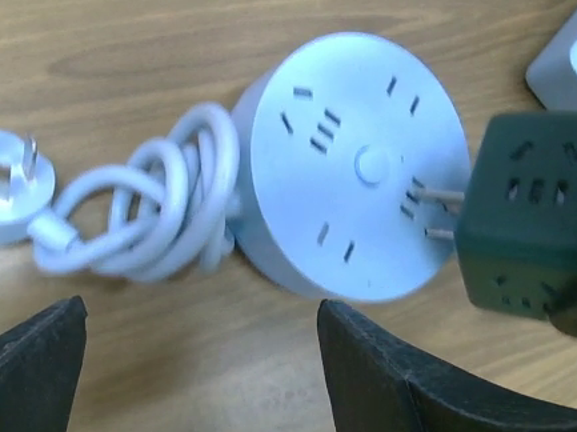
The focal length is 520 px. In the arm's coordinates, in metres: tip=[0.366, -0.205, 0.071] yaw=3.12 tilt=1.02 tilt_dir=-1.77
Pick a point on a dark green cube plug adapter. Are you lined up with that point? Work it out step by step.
Dark green cube plug adapter: pixel (548, 238)
Spot straight below the gripper: (168, 309)
Error right in the picture ≈ 0.094 m
Error up in the picture ≈ 0.019 m
Picture right, in the arm's axes = (cos(yaw), sin(yaw)) = (cos(3.12), sin(3.12)) = (-1.000, 0.022)
Picture up, in the arm's axes = (-sin(yaw), cos(yaw)) = (-0.022, -1.000)
Move = error right × picture right + error up × picture up = 0.094 × (-1.000, 0.022) + 0.019 × (-0.022, -1.000) = (-0.094, -0.017) m
New position = tip + move = (0.366, -0.205) + (-0.094, -0.017) = (0.272, -0.222) m
Distance to move = √((-0.094)² + (-0.017)²) = 0.096 m
Lined up (within 0.02 m)? 0.096 ≥ 0.02, so no
